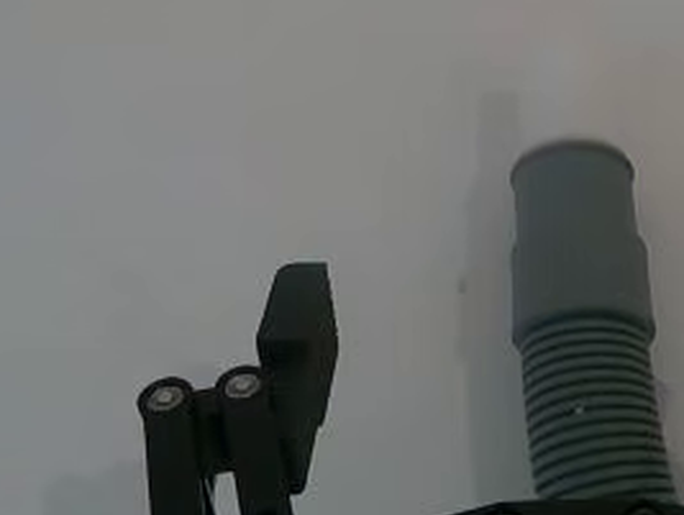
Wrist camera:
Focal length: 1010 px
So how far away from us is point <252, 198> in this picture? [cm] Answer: 22.9
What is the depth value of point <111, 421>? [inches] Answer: 8.3
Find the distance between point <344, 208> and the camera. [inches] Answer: 8.8
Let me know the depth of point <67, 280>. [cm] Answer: 22.7
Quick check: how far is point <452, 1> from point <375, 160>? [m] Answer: 0.050
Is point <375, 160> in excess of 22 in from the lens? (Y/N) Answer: N.
